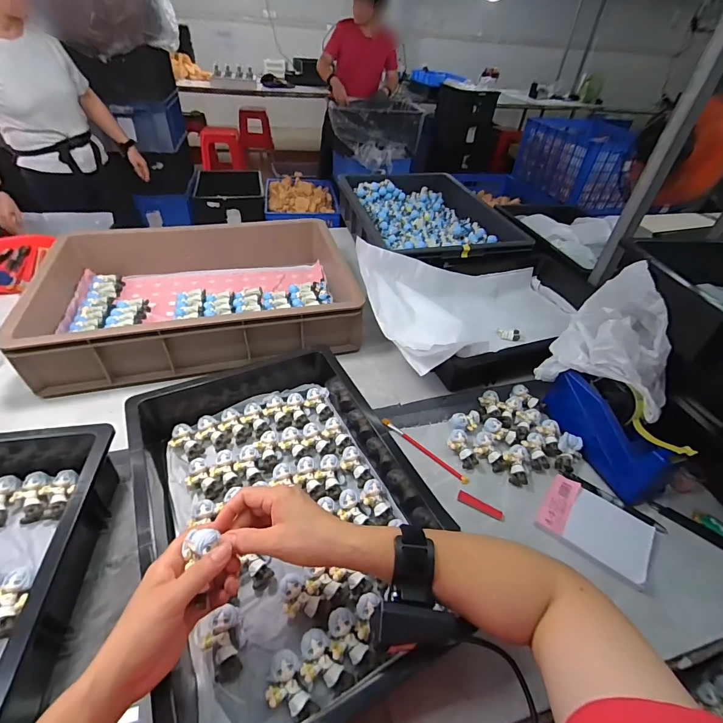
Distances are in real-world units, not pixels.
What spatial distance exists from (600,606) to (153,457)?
0.554 metres

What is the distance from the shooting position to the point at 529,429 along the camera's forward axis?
24.12 inches

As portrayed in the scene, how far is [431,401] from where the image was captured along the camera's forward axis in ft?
2.219

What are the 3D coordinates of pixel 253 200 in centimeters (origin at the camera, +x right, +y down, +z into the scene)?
(-63.1, -94.0, 219.6)

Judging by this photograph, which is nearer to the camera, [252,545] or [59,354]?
[252,545]

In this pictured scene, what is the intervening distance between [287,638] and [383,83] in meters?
2.680

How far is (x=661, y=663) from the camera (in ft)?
0.873

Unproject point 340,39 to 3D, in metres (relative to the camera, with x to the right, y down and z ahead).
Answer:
(-0.124, -1.895, 2.215)

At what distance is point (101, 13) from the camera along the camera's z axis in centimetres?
167.4

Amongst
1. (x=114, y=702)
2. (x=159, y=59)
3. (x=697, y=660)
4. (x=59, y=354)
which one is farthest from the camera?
(x=159, y=59)

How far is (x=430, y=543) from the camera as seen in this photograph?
0.343 meters

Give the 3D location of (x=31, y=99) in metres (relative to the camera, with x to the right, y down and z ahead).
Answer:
(-1.216, -0.965, 1.384)

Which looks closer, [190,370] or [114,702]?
[114,702]

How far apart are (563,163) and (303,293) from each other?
1.829 meters

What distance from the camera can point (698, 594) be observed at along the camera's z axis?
0.444 m

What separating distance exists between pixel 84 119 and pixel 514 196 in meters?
2.159

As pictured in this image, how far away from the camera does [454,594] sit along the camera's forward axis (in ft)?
1.088

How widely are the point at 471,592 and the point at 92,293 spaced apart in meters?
0.906

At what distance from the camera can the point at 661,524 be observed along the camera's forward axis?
0.501 metres

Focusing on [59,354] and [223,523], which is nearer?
[223,523]

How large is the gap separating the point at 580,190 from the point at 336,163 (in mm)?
1346

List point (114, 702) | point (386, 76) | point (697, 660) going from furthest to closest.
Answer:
point (386, 76), point (697, 660), point (114, 702)

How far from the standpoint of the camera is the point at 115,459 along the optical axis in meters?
0.528
